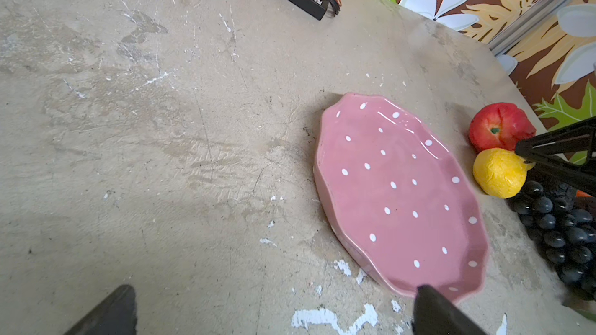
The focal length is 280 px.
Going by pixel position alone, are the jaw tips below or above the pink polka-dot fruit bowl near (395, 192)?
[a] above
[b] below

b

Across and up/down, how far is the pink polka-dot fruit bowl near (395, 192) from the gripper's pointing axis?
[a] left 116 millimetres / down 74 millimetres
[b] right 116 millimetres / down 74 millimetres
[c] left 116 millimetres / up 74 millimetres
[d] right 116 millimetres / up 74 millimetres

b

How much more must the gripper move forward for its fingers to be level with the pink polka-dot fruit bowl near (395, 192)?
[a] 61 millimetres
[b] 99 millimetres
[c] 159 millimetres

c

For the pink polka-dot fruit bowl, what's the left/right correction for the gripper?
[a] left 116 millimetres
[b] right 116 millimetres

b

